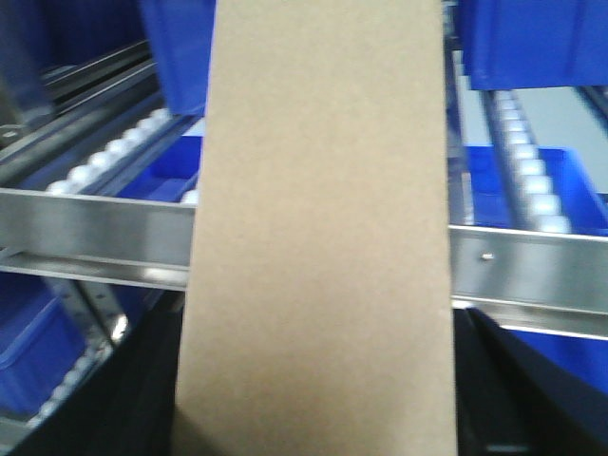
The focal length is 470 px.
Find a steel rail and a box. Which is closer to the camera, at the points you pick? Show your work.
Steel rail: pixel (85, 232), depth: about 48.7 cm
Box: pixel (319, 190), depth: about 9.5 cm
Compare the depths: 9.5 < 48.7
Closer to the camera: box
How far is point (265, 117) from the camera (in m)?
0.100
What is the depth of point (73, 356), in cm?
93.3
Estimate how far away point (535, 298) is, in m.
0.411
